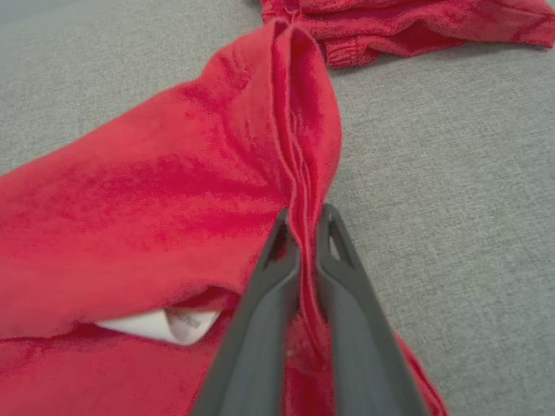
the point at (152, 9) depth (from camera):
27.8 cm
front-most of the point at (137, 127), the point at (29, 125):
the point at (137, 127)
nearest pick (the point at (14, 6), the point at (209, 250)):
the point at (209, 250)
